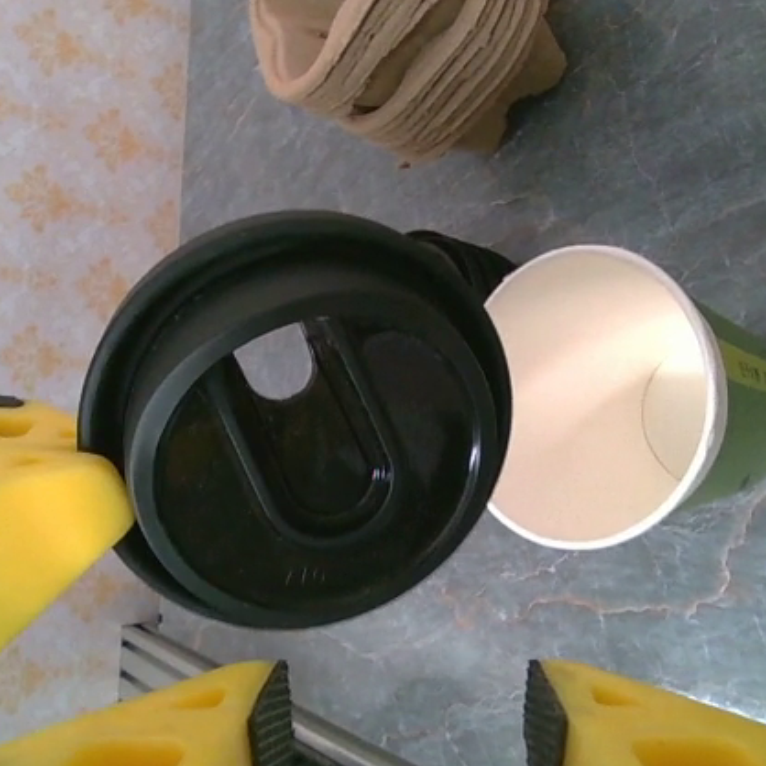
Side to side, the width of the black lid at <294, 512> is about 7.6 cm.
